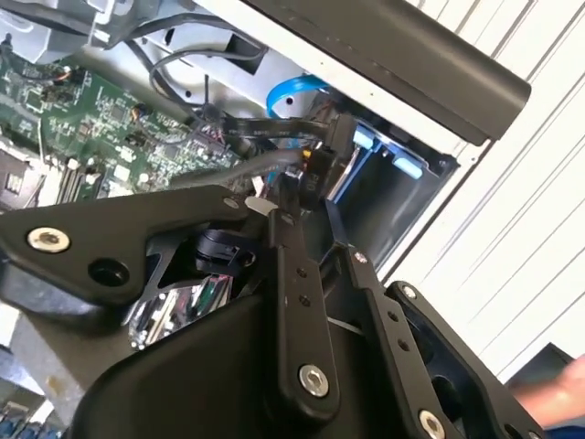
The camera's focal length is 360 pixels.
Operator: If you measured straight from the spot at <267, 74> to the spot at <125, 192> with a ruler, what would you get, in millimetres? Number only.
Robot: 210
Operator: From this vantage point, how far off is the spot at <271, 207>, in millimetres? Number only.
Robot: 126
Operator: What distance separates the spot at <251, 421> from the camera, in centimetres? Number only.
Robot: 6.1
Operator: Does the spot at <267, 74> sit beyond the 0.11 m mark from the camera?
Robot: yes
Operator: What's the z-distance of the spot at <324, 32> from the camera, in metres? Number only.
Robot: 0.168
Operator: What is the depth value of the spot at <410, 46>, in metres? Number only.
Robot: 0.168
